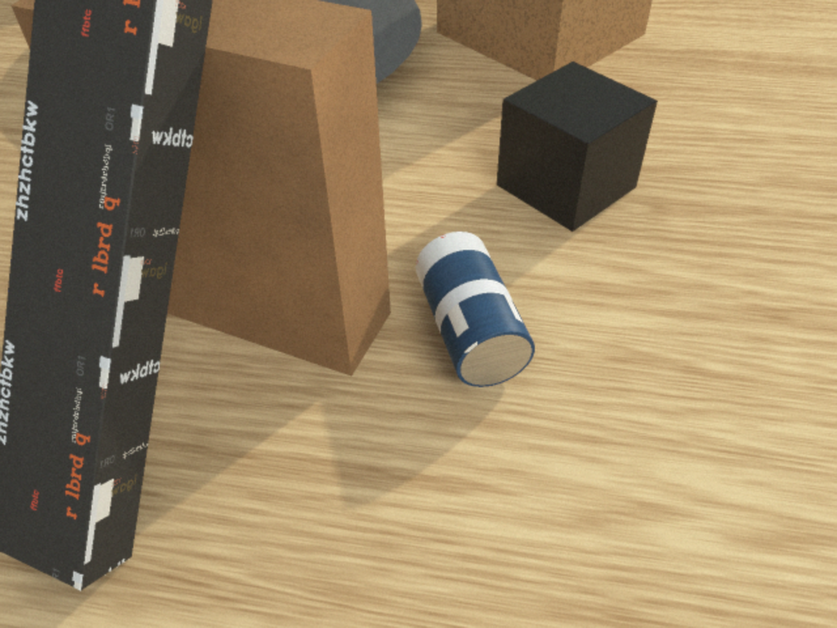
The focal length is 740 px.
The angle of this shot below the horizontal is 47 degrees.
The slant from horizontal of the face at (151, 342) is 90 degrees.
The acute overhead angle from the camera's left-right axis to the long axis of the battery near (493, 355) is 74 degrees.
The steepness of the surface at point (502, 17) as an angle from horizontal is 90 degrees.
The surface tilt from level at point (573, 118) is 0 degrees.
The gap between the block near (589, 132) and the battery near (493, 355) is 6 centimeters.
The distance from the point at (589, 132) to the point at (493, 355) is 12 centimeters.
